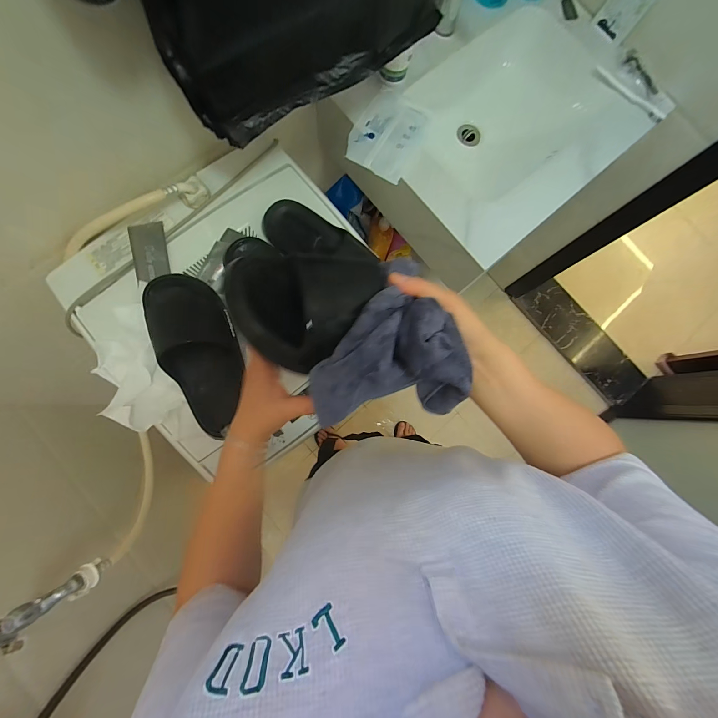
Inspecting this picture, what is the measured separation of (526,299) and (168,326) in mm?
1574

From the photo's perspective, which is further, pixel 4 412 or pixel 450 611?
pixel 4 412

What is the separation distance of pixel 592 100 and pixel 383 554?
3.190 feet

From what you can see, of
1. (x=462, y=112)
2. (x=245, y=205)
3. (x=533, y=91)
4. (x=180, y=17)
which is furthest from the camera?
(x=462, y=112)

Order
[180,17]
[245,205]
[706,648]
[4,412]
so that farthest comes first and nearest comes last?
[4,412] → [245,205] → [180,17] → [706,648]

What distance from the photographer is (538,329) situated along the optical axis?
1560 mm

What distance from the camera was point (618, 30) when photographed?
27.33 inches

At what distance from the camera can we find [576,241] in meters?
1.10

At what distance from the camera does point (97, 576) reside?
1.679ft

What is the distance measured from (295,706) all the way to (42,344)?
2.725 feet

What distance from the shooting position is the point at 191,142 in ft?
1.84

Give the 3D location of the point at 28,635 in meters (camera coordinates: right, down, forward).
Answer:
(-0.512, 0.429, 0.492)

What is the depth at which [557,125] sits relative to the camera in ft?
2.27

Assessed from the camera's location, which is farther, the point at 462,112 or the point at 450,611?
the point at 462,112

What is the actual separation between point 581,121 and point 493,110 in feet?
0.65

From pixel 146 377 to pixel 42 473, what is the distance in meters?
0.51

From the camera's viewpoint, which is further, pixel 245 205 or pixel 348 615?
pixel 245 205

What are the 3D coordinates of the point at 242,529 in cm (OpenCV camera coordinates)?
(-13.6, 20.0, 37.2)

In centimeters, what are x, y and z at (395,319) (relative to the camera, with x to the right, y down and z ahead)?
(3.1, -3.3, 26.6)

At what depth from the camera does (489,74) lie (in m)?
0.76

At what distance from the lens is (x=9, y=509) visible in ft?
2.21

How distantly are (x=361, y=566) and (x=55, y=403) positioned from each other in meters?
0.87

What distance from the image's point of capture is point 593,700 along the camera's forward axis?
12.7 centimetres
